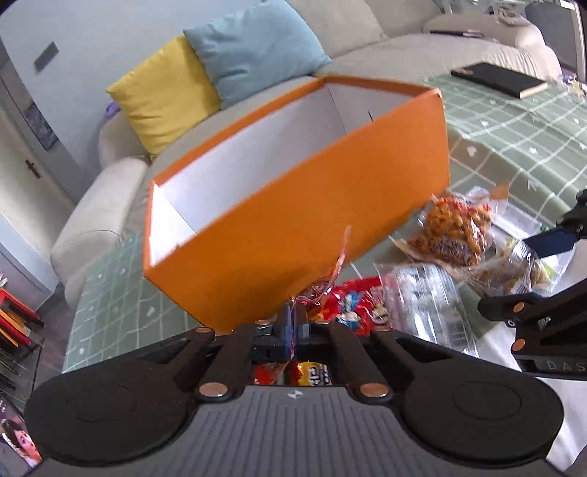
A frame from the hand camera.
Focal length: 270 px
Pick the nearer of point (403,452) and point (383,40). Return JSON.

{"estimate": "point (403,452)"}

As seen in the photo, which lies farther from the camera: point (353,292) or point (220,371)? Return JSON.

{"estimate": "point (353,292)"}

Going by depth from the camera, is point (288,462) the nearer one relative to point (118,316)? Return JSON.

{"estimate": true}

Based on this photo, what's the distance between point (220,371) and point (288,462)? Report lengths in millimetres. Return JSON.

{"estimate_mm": 36}

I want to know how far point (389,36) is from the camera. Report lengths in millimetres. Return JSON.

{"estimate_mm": 934}

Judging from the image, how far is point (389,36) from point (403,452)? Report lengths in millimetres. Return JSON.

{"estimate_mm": 1406}

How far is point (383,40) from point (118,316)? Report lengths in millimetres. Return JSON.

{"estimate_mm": 1310}

